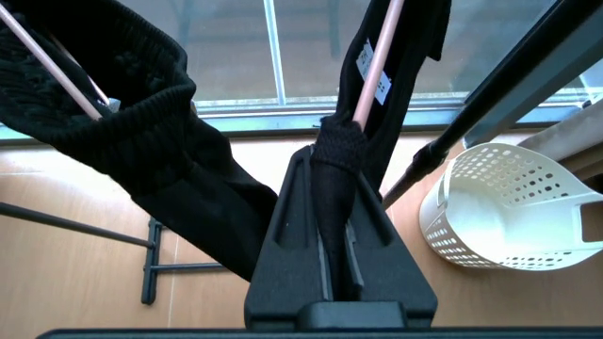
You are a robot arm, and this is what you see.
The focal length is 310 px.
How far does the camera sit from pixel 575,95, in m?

I'd say 1.262m.

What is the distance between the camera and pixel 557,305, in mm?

About 1028mm.

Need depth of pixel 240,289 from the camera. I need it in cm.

Around 110.4cm.

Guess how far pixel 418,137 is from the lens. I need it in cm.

It's 130.9cm away.

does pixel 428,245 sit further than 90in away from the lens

no

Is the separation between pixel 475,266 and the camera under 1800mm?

yes

